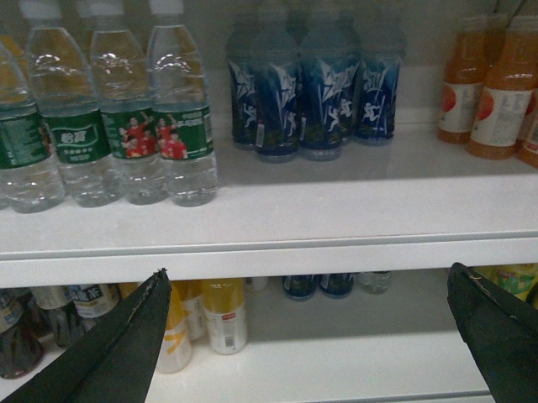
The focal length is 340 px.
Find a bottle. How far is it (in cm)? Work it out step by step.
Location: (181, 115)
Opposite edges: (153, 105), (207, 98)
Apparent size = sqrt((207 - 153)**2 + (105 - 98)**2) = 54 px
Real size ~ 5.6 cm
Depth = focal length * real size / apparent size = 340 * 5.6 / 54 = 35.3 cm
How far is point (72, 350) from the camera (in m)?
0.069
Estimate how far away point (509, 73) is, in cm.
46.8
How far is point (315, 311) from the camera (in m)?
0.651
